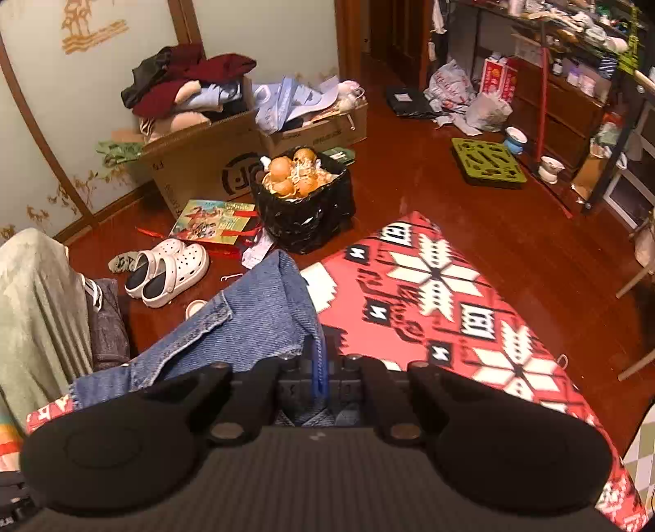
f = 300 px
Input: Compare the patterned cloth at (430, 295) with the point at (105, 244): which one is closer to the camera? Reply in plain English.
Output: The patterned cloth at (430, 295), by the look of it.
Input: Measure the green mat at (487, 162) to the patterned cloth at (430, 295), straight line. Reply in plain English.
Output: It's about 115.7cm.
Input: What depth does the camera see the green mat at (487, 162) at? Reply in plain English.
Output: Around 111.7cm.
Input: distance camera the point at (285, 145)
Reply in plain English.
Output: Maybe 108.1cm.
Input: Depth of the point at (321, 89) from the viewer? Reply in plain English.
Output: I'd say 114.9cm.
Input: Tell me which of the point at (402, 44) and the point at (492, 268) sits nearer to the lens. Reply in plain English.
Output: The point at (492, 268) is nearer.
